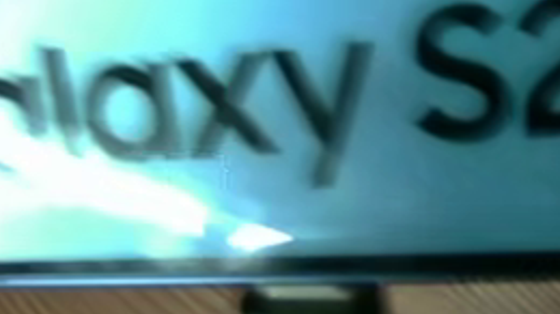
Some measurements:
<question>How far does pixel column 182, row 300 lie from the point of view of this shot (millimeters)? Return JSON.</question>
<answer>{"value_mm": 282}</answer>
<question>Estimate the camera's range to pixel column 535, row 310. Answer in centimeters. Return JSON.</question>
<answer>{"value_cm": 21.3}</answer>
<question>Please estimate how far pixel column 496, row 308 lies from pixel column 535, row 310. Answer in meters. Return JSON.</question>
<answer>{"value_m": 0.012}</answer>
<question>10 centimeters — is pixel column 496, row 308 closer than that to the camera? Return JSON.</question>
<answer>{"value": false}</answer>
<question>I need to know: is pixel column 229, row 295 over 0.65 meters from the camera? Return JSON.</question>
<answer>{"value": false}</answer>
